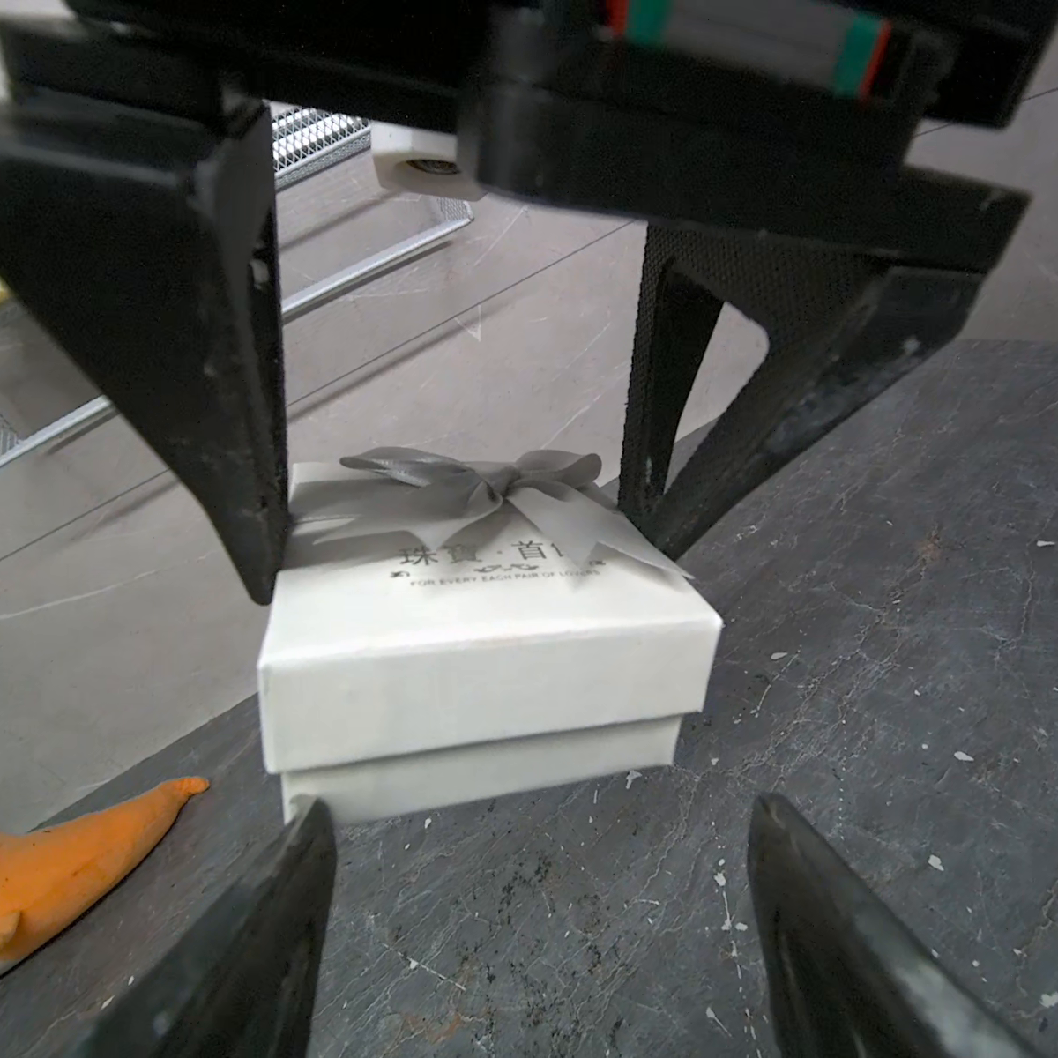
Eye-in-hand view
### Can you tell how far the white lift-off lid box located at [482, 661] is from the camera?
~9cm

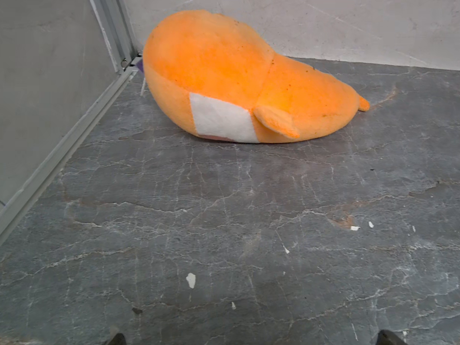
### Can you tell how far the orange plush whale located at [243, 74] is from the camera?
~20cm

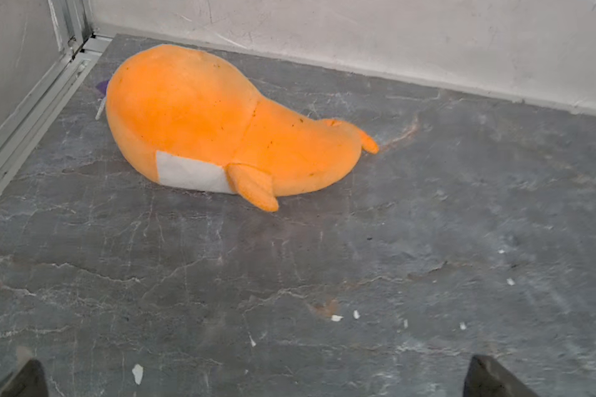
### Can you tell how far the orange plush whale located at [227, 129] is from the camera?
~30cm

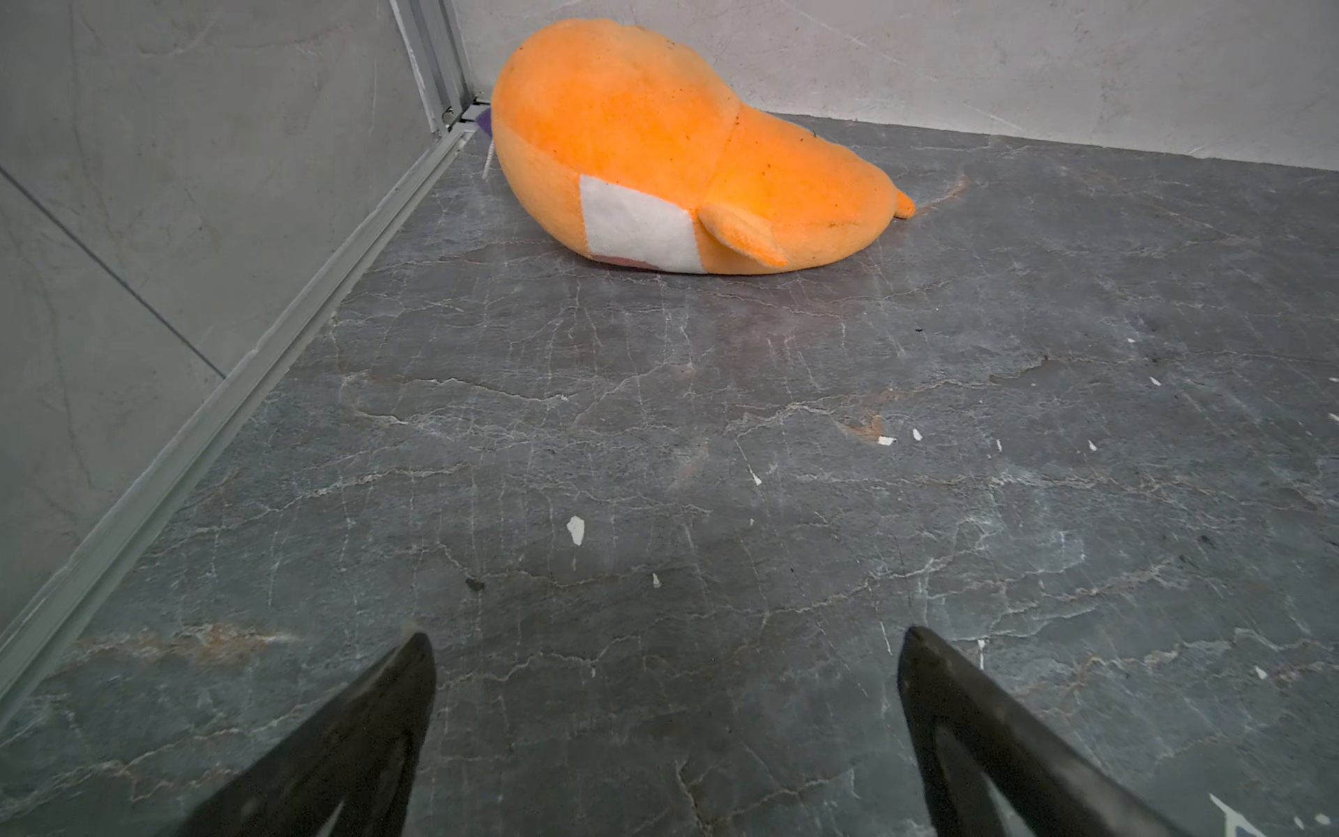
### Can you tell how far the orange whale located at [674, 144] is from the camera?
~19cm

